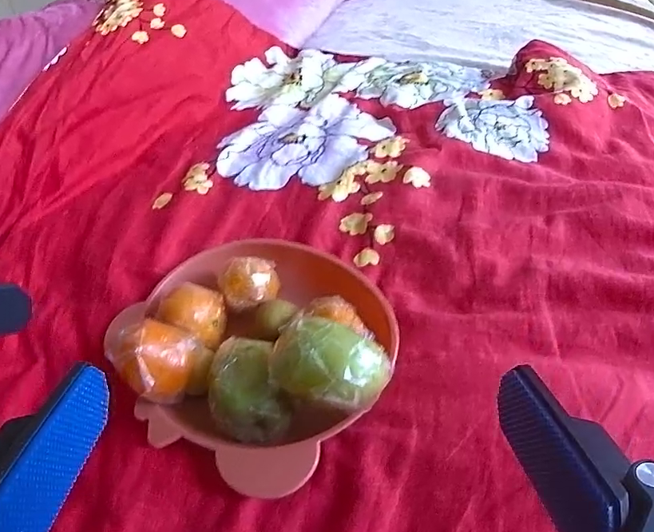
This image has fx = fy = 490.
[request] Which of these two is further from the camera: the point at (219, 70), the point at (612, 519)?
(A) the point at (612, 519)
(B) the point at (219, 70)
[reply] B
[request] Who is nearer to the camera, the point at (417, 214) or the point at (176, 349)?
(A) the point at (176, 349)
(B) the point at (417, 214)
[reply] A
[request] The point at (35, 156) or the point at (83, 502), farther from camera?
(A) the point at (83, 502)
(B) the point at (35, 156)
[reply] B
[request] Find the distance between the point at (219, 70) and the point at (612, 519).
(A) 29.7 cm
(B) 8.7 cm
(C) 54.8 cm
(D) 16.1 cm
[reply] C
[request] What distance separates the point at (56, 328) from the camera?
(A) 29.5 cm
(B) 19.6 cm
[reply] A
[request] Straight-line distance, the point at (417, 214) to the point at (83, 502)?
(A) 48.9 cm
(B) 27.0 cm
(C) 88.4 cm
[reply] B
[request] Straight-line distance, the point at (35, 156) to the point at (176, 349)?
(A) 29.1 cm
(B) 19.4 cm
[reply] A
